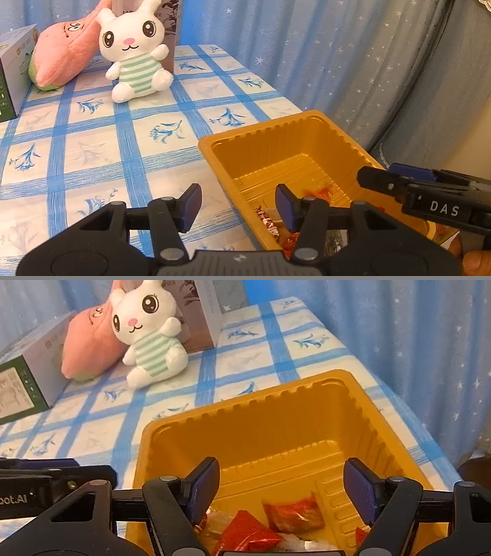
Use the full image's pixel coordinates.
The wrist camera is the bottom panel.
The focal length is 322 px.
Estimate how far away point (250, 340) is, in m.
0.563
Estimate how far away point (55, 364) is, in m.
0.554
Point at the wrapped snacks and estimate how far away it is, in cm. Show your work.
Location: (294, 514)
Edges: (268, 520), (320, 512)
Size in pixels = √((320 − 268)² + (520 − 512)²) = 53 px
Real size ≈ 4.4 cm
Distance = focal length × real size ÷ size in pixels = 322 × 4.4 ÷ 53 = 26.7 cm
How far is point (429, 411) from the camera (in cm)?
88.5
